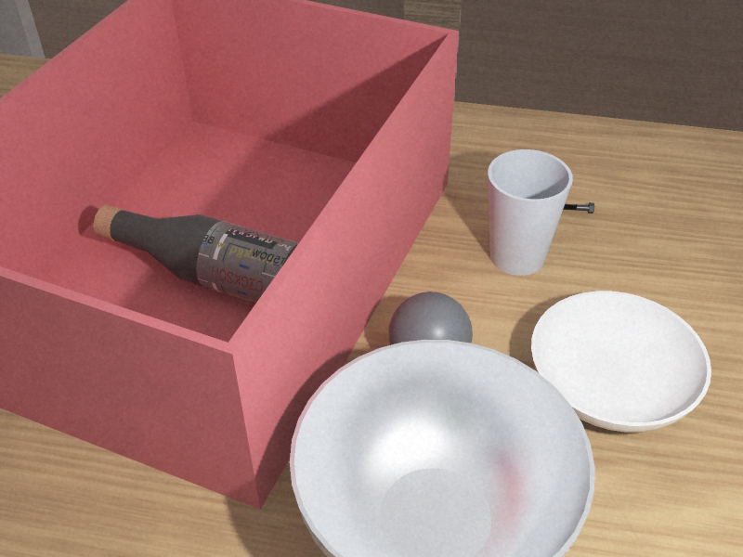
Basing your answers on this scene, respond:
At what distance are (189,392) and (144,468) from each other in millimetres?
130

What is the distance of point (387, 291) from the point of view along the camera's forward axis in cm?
77.2

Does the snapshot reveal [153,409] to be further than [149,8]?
No

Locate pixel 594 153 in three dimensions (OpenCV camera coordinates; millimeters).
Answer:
(235, -131, 915)

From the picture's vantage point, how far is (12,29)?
8.405ft

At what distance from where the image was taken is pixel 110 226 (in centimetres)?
77.2

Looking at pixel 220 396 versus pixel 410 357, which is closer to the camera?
pixel 220 396

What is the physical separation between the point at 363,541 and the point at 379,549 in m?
0.012

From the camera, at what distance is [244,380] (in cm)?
52.6

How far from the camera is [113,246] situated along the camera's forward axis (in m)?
0.811

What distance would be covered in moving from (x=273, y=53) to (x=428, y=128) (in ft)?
0.637

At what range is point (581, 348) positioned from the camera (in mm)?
717

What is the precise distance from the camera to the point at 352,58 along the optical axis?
2.674ft

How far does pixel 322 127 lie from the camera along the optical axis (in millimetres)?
886

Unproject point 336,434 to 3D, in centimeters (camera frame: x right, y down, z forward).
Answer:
(-2.5, 11.1, 61.5)

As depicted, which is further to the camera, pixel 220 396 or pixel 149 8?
pixel 149 8

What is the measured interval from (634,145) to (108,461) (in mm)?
617
